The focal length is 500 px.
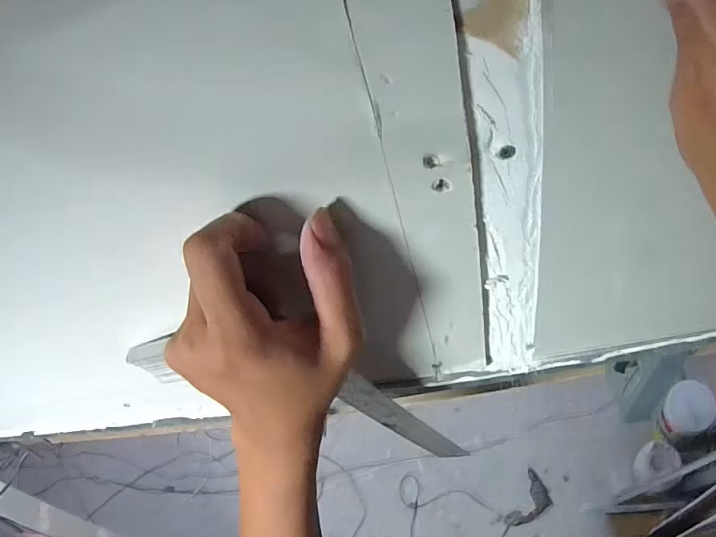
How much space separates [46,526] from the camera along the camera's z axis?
3.278 feet

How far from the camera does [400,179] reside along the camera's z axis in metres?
0.226

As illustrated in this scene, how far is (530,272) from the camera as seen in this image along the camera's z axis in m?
0.281

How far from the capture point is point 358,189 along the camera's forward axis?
23.0 centimetres

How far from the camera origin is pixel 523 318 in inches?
12.34

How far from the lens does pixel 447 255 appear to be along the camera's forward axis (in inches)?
10.31

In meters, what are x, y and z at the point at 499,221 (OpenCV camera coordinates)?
(0.073, -0.025, 0.251)

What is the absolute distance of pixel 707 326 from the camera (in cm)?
30.8

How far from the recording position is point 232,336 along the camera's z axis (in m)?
0.209

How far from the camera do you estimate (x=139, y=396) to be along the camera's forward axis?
406 millimetres
